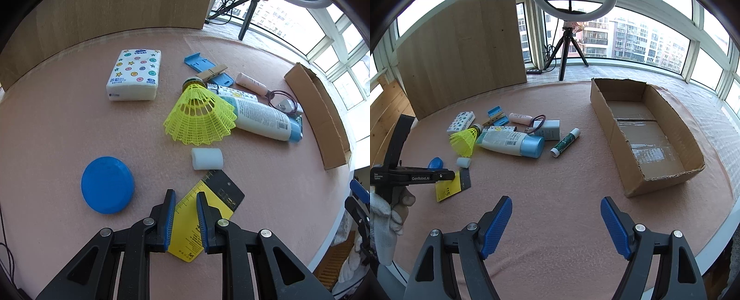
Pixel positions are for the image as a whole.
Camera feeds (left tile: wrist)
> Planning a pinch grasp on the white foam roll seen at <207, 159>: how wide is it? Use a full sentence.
Measured across, the white foam roll seen at <207, 159> comes to 0.02 metres.
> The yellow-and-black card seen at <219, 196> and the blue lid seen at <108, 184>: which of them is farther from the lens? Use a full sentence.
For the yellow-and-black card seen at <219, 196> versus the blue lid seen at <108, 184>, the deeper object is the yellow-and-black card.
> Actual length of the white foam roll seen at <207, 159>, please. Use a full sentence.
At full length, the white foam roll seen at <207, 159> measures close to 0.03 metres.
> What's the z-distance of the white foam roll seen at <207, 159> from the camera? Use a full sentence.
The range from the camera to the white foam roll seen at <207, 159> is 0.13 metres.
